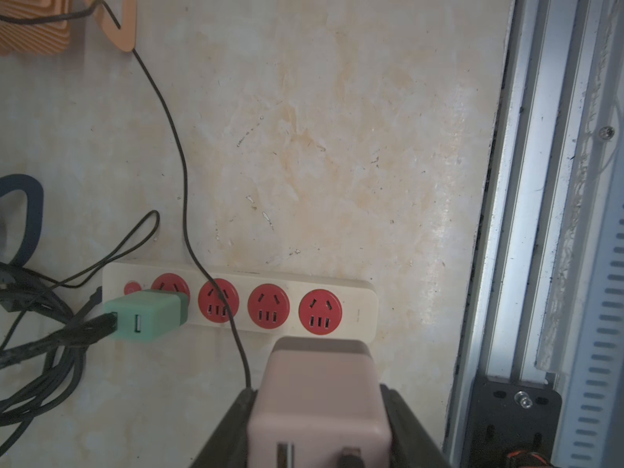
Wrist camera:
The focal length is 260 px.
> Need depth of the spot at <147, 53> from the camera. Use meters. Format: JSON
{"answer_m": 0.249}
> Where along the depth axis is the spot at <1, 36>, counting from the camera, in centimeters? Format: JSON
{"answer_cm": 22.9}
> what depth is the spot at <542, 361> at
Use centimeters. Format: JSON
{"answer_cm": 22.8}
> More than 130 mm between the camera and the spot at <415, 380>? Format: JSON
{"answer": true}
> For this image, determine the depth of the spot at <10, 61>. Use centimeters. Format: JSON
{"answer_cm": 25.8}
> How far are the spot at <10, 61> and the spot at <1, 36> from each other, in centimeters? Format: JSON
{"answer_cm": 3.9}
